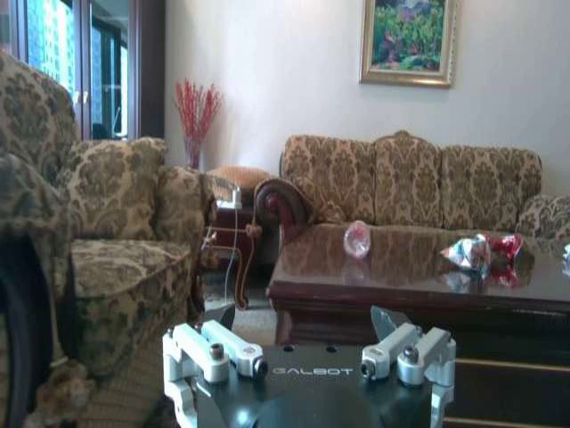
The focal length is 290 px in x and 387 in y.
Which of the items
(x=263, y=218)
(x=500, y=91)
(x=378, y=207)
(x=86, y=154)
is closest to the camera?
(x=86, y=154)

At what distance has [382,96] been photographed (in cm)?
255.6

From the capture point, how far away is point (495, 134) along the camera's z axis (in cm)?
250.4

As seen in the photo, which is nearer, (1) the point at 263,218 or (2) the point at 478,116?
(1) the point at 263,218

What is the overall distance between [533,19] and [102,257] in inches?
131.73

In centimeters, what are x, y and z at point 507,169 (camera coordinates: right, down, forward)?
(167.5, -26.4, 220.1)

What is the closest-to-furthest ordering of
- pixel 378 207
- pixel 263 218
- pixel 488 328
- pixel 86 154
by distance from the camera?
pixel 488 328 → pixel 86 154 → pixel 263 218 → pixel 378 207

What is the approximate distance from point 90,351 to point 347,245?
24.04 inches

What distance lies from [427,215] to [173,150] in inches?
86.50

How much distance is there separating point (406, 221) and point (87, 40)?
2709 millimetres

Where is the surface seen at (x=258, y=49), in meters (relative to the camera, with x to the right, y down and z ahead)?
(-0.267, -1.122, 2.599)

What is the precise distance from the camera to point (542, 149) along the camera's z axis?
2.481 meters

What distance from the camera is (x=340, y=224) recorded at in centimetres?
181.7

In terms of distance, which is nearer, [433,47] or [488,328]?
[488,328]

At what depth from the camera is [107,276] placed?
2.355ft

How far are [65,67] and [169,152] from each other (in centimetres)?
90.4

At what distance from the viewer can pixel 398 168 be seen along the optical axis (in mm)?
2290

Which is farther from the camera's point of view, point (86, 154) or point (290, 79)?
point (290, 79)

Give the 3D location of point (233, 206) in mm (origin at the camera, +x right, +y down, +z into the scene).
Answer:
(-345, -46, 1832)

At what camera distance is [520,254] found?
835mm

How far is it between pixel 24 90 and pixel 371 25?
2.404m

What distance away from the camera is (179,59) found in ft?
8.691

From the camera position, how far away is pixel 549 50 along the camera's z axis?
244.9 centimetres
